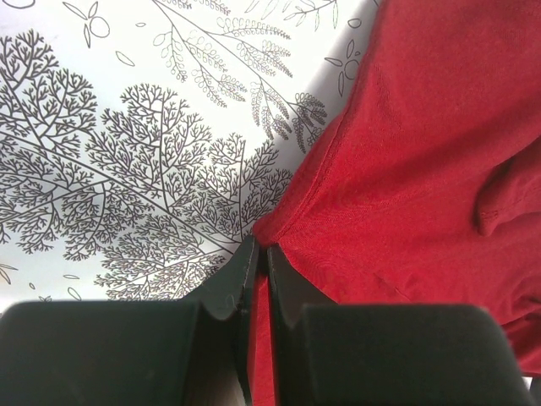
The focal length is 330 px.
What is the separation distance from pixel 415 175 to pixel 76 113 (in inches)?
6.17

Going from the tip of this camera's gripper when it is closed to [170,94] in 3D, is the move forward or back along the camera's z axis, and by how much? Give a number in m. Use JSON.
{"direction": "back", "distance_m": 0.031}

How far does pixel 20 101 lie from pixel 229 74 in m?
0.068

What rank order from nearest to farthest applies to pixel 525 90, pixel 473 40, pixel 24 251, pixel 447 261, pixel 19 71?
pixel 19 71, pixel 24 251, pixel 473 40, pixel 525 90, pixel 447 261

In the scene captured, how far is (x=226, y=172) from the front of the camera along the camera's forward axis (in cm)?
14.2

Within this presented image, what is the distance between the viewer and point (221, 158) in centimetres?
13.8

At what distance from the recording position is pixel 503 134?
18.4 cm

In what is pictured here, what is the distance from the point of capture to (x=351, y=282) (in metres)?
0.201

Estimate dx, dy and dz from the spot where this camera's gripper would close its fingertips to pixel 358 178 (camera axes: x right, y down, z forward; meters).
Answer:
(0.047, -0.031, 0.010)

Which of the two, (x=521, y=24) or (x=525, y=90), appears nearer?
(x=521, y=24)

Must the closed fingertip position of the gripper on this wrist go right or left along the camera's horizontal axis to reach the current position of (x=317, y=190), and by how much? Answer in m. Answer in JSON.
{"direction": "right", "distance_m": 0.025}

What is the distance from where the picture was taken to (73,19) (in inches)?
3.83

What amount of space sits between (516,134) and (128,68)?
203 millimetres

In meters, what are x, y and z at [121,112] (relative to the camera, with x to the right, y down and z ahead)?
(-0.050, -0.033, 0.115)

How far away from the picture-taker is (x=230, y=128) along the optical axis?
0.437ft

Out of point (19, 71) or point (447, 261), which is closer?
point (19, 71)

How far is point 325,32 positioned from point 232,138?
55 millimetres

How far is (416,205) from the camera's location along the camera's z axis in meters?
0.191

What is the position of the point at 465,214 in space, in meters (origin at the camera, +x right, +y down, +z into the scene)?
(0.134, 0.006, 0.218)

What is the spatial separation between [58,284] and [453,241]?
0.768ft

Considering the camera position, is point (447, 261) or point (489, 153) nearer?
point (489, 153)

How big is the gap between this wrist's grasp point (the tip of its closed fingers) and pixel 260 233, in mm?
5

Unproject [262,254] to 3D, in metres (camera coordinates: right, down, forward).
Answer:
(-0.001, 0.021, 0.145)

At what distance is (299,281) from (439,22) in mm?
126

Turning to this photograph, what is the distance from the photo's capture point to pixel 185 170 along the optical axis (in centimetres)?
13.4

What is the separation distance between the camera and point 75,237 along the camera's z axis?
130 millimetres

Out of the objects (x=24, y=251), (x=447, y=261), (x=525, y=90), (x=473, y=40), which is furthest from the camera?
(x=447, y=261)
